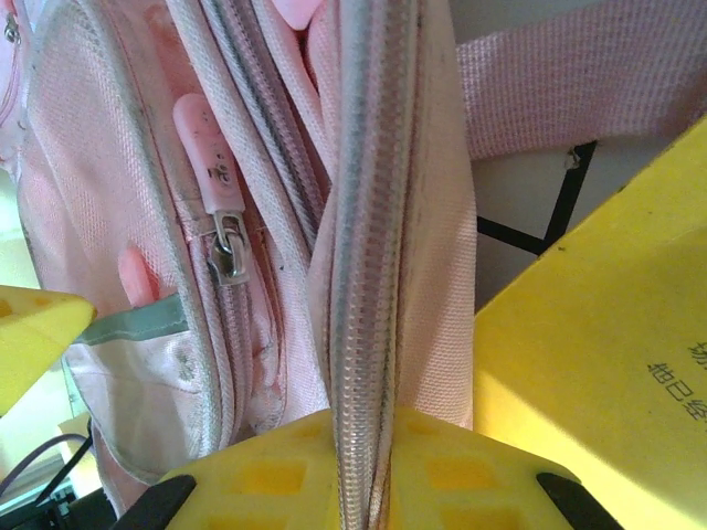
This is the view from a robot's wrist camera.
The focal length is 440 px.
> In this picture, how far from the camera is the spot at column 83, row 377? Use centimeters.
20.1 cm
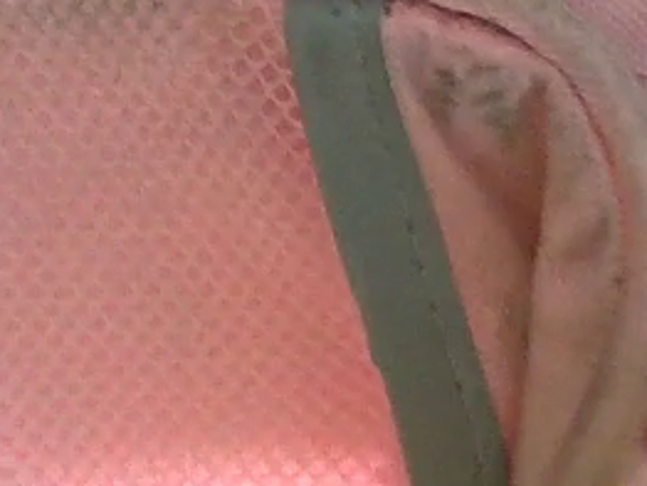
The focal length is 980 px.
> In this picture, how far from the camera is the spot at column 640, row 381? Use centimeters.
8.9 cm
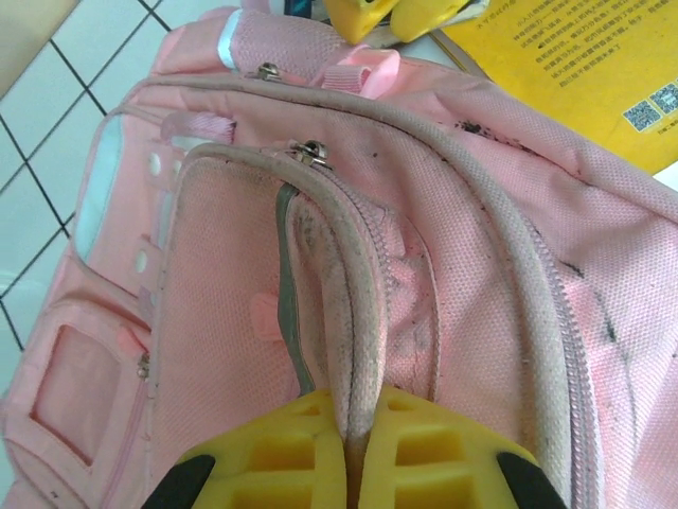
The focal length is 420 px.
> In this picture, how far from the camera is the spot at column 47, row 162? Use centimeters.
41.5 cm
